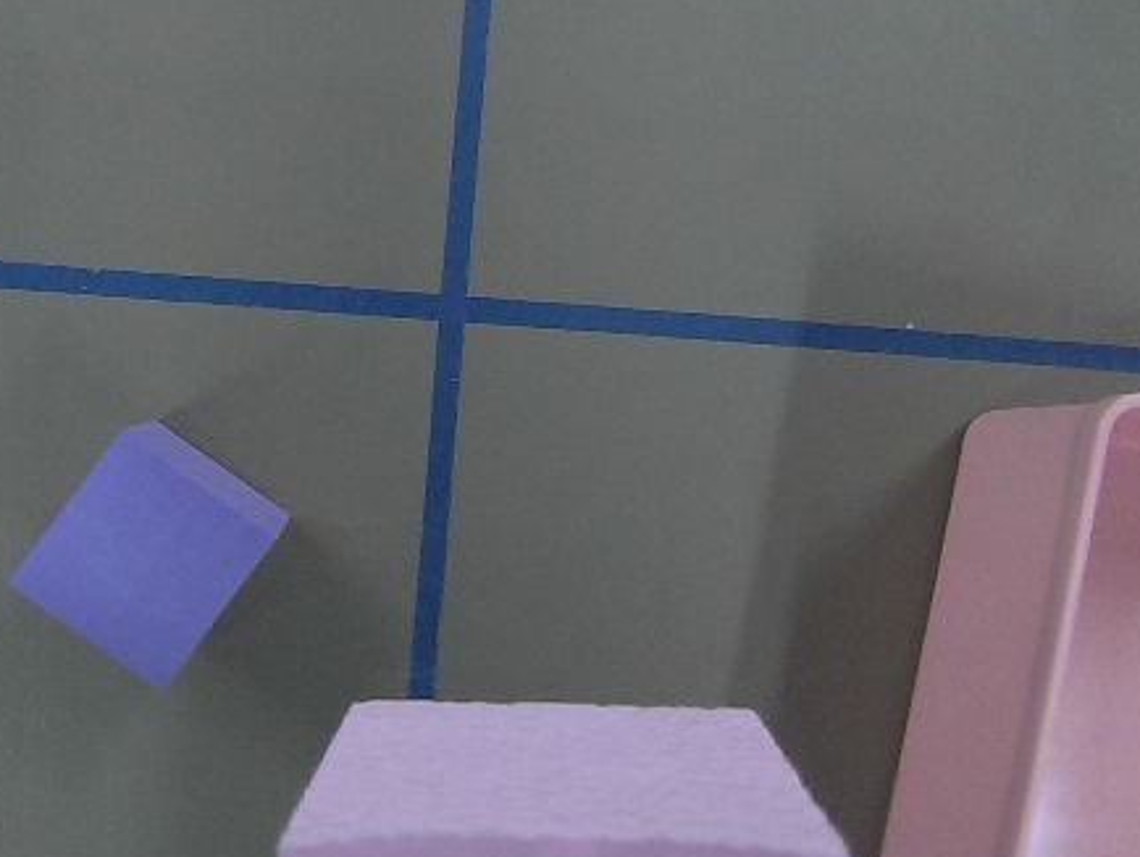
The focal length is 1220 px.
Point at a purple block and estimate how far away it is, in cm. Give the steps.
Position in the image: (164, 532)
Edge pixels: (74, 495), (225, 606)
Apparent span = sqrt((225 - 74)^2 + (606 - 495)^2) = 187 px
Real span: about 5.9 cm
Distance = focal length * real span / apparent span = 1220 * 5.9 / 187 = 38.5 cm
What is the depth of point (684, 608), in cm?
46.0
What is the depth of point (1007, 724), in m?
0.384
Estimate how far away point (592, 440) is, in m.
0.460
